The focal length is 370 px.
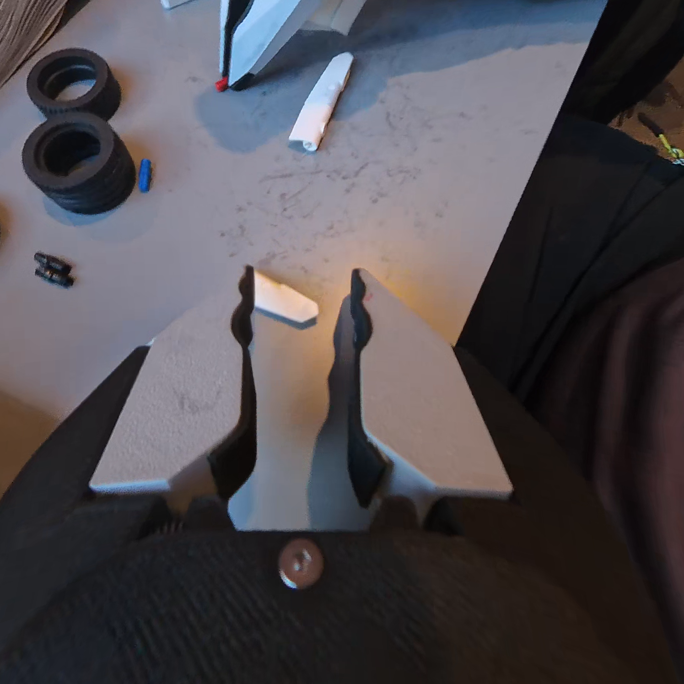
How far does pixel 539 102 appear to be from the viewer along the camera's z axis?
199 millimetres

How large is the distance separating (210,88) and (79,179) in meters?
0.091

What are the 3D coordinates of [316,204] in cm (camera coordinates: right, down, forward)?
(-1.4, -6.9, 17.6)

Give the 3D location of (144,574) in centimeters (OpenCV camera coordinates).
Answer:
(-2.6, 3.0, 4.9)

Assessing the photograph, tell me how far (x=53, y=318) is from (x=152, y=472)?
13.6 cm

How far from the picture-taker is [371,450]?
0.073m

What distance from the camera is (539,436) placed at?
0.078 meters

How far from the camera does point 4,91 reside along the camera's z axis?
0.172m

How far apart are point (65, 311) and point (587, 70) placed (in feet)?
3.081

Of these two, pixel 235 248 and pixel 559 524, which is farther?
pixel 235 248

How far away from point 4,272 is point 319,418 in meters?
0.161

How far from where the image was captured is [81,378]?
0.149m

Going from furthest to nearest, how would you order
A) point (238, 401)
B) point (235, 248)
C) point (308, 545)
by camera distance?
point (235, 248) → point (238, 401) → point (308, 545)

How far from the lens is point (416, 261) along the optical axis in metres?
0.174

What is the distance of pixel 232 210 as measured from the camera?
0.171 meters

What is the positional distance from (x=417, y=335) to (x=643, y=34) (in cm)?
89.7

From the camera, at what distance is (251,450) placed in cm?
7.7

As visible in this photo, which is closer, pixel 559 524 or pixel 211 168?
pixel 559 524

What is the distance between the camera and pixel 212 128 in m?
0.179

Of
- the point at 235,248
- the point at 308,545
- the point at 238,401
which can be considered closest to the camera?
the point at 308,545

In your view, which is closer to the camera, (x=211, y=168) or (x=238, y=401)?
(x=238, y=401)

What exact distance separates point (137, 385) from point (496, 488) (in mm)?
74

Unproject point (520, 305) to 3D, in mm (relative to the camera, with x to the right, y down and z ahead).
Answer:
(124, -28, 275)
